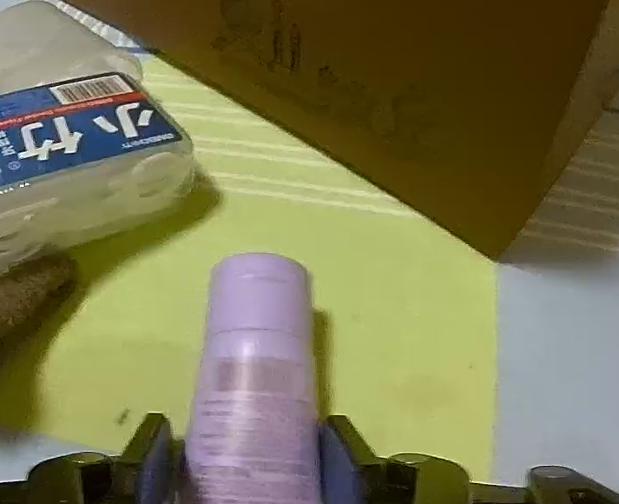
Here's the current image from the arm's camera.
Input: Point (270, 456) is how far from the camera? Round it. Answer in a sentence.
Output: It's 0.12 m away.
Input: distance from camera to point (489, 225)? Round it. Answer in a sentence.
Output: I'd say 0.20 m.
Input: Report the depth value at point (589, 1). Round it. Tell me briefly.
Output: Roughly 0.13 m.
